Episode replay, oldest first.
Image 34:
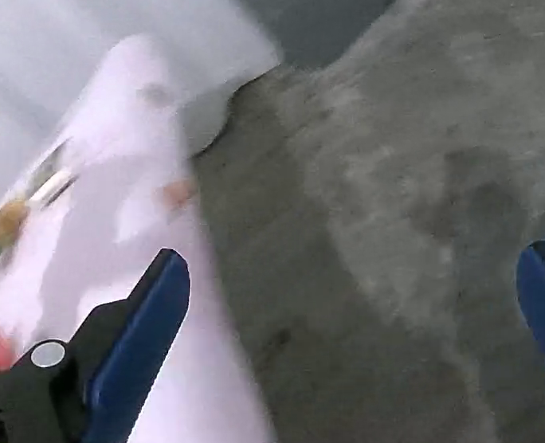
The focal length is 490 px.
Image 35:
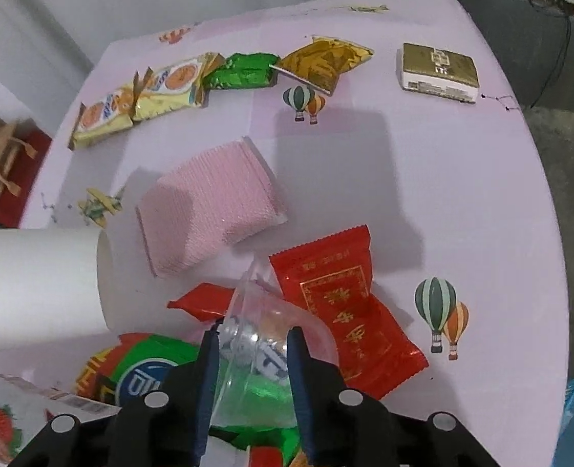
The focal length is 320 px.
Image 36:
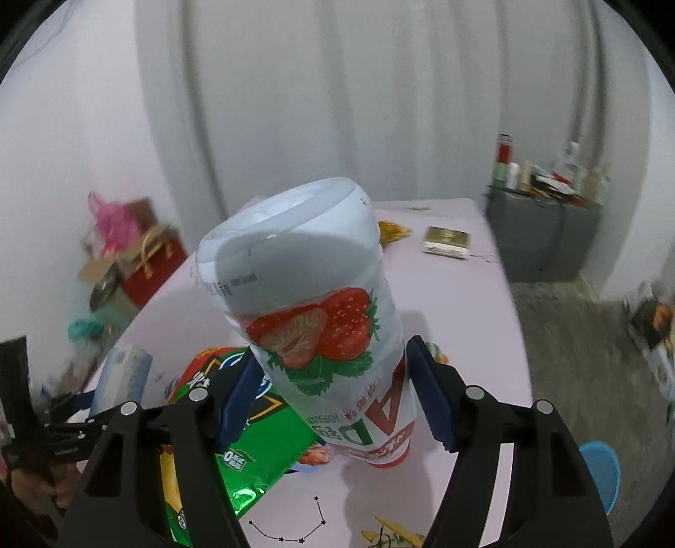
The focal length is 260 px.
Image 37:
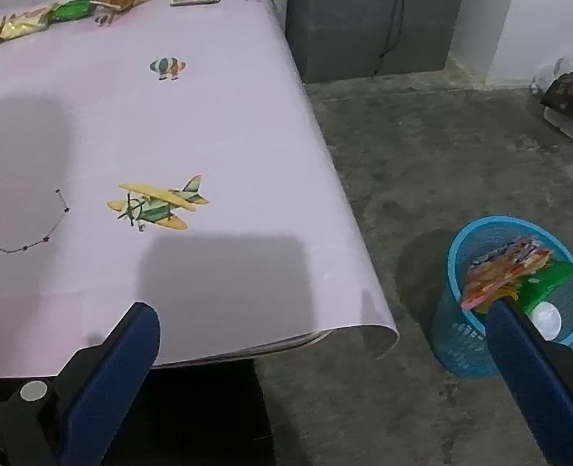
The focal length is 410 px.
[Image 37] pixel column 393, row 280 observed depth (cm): 79.6
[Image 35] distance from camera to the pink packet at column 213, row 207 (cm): 22.8
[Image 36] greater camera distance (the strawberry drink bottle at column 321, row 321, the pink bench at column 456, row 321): pink bench
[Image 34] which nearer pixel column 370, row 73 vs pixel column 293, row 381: pixel column 293, row 381
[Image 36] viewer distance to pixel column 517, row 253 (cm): 85.4
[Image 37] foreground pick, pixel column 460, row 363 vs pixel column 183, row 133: pixel column 183, row 133
